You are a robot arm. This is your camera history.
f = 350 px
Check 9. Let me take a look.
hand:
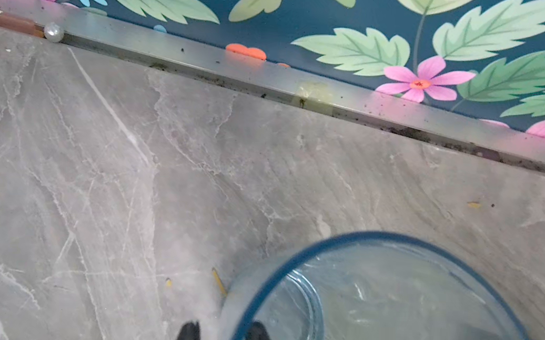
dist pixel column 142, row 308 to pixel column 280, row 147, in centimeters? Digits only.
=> 13.0
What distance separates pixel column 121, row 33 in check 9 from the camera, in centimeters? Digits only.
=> 25.0
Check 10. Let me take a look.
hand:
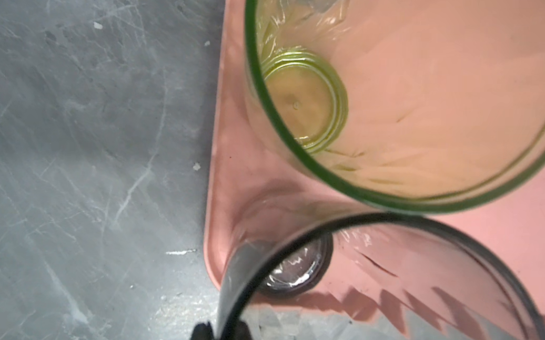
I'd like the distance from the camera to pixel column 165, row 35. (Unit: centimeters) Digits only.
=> 21.2
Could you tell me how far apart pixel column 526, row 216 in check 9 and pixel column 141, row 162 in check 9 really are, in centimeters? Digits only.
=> 27.6
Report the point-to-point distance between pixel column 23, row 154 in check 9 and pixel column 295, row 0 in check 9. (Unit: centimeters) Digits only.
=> 19.4
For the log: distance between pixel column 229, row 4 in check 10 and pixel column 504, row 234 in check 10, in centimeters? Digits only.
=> 22.3
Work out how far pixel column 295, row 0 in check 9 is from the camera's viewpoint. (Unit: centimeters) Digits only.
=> 21.6
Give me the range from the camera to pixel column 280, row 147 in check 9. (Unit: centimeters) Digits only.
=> 24.9
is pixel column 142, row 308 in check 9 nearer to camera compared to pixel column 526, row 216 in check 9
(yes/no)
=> yes
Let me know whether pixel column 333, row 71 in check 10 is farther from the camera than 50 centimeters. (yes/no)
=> no
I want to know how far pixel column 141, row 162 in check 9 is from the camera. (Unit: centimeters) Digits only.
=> 22.3
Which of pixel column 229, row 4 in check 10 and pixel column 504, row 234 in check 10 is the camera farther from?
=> pixel column 504, row 234 in check 10
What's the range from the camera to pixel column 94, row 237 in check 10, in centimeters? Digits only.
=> 21.4
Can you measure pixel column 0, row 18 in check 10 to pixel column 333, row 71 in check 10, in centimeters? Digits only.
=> 21.1
